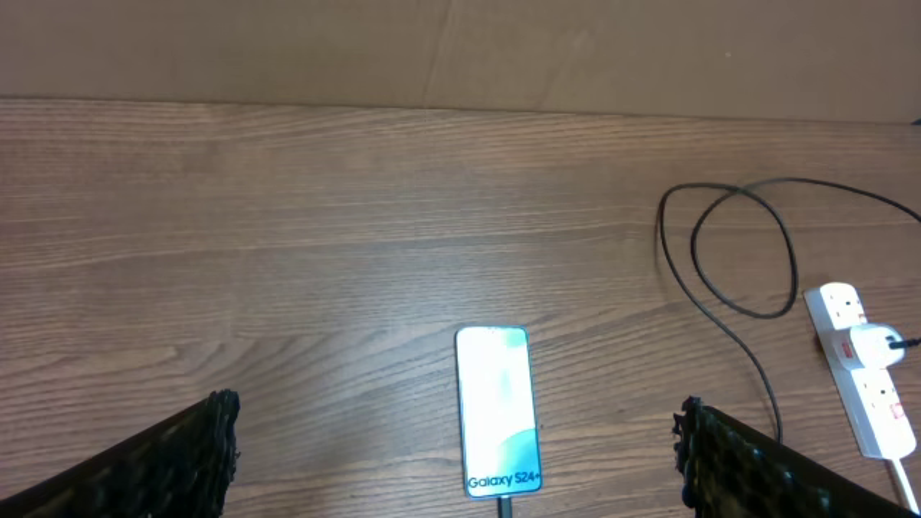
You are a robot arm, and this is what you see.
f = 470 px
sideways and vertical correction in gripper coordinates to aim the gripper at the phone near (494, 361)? Right: 1.3 inches; down: 8.9 inches
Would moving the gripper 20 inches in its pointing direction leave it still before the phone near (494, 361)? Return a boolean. False
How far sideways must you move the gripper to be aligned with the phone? Right: 1.3 inches
